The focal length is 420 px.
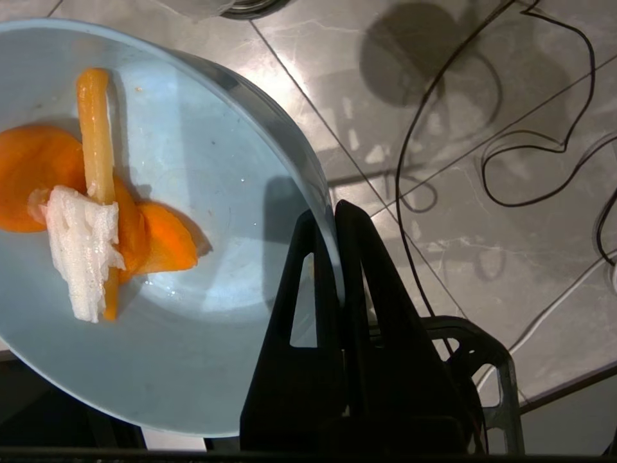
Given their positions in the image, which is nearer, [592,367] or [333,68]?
[333,68]

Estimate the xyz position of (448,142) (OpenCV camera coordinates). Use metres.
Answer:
(0.237, -0.152, 0.711)

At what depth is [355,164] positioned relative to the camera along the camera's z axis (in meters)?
0.734

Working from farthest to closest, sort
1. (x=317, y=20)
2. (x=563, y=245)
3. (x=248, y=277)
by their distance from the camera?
(x=563, y=245) > (x=317, y=20) > (x=248, y=277)

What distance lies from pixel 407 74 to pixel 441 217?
0.256 meters

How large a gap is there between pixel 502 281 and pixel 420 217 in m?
0.211

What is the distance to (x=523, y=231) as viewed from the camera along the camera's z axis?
761 millimetres

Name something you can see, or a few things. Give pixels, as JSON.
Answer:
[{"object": "light-blue dish", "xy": [194, 160]}]

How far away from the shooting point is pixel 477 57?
66.1 centimetres

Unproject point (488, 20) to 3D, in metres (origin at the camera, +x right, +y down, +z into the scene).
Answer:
(0.276, -0.324, 0.642)

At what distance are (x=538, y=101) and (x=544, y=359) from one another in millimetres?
527

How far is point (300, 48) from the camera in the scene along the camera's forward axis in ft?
2.196

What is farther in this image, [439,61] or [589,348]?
[589,348]

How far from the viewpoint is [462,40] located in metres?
0.654

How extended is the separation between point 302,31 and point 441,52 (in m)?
0.224

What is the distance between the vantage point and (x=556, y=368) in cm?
87.5

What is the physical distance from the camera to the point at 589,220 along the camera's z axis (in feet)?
2.447

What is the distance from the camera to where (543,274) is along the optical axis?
0.791 metres
